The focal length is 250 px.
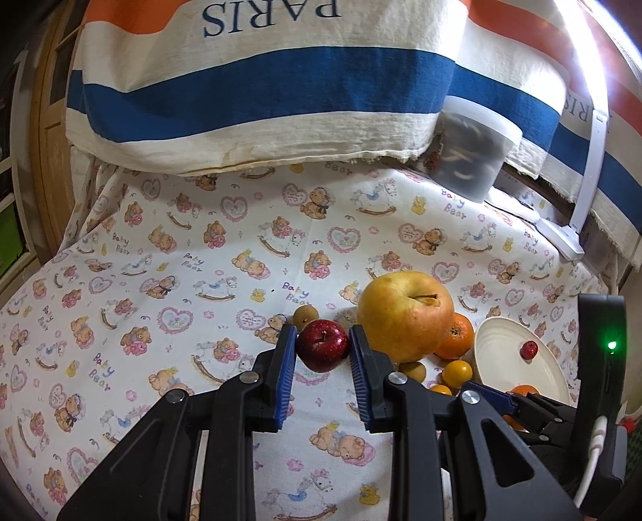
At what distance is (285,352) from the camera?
0.095 meters

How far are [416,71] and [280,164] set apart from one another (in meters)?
0.149

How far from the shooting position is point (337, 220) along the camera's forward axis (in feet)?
0.865

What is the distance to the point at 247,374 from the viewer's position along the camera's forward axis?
79 mm

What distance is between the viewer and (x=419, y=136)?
20.1cm

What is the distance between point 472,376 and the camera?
0.628 ft

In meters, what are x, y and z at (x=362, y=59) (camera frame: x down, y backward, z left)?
(-0.175, -0.149, -0.035)

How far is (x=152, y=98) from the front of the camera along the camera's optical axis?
0.149m

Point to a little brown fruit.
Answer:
[304, 316]

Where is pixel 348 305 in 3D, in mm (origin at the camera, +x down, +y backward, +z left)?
(42, -271, -32)

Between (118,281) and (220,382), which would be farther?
(118,281)

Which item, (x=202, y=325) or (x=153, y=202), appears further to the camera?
(x=153, y=202)

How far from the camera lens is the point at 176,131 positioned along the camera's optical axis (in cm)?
17.3

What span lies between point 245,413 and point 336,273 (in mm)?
233

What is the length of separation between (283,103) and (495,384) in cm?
35.2

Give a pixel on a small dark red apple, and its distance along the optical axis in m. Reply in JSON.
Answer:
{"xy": [323, 350], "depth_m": 0.107}

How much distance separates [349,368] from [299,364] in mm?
45

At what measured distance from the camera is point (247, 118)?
0.579ft

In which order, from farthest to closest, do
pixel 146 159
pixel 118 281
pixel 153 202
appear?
pixel 153 202 > pixel 118 281 > pixel 146 159
